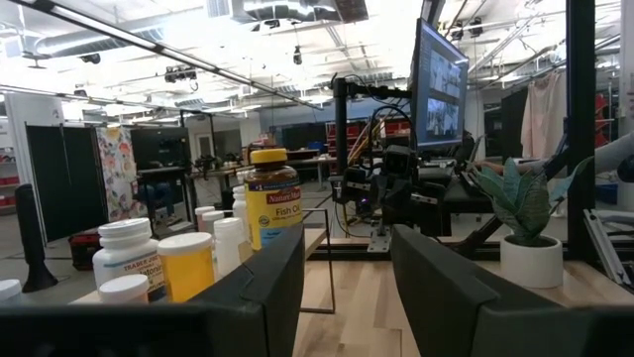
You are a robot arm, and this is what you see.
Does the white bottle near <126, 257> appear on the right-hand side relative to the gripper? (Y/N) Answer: N.
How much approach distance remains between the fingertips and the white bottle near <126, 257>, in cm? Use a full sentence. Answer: The fingertips would draw even with the white bottle near <126, 257> after a forward move of 12.9 centimetres.
